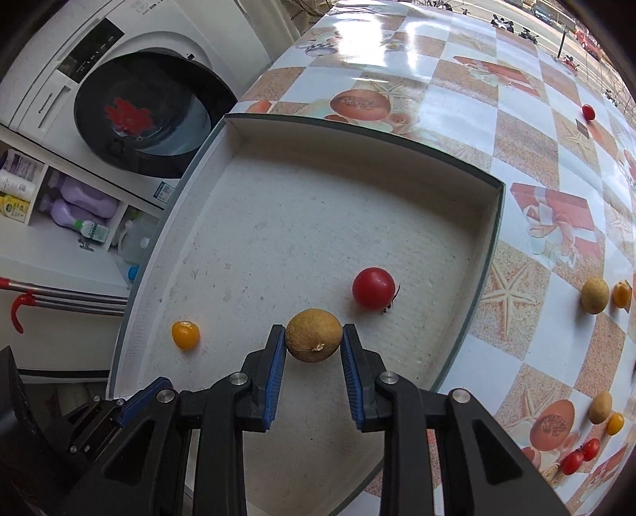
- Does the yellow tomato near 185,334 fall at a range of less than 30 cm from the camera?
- yes
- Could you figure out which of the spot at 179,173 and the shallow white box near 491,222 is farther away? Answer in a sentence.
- The more distant is the spot at 179,173.
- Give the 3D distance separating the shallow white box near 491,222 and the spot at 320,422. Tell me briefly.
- Roughly 15.1 cm.
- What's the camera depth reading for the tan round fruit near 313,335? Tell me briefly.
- Estimated at 10.4 cm.
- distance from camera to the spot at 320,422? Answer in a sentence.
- It's roughly 13.0 cm from the lens.
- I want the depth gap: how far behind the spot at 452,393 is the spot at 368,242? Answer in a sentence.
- The spot at 368,242 is 7.8 cm farther back.
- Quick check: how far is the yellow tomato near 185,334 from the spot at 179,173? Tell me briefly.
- Somewhere around 70.6 cm.
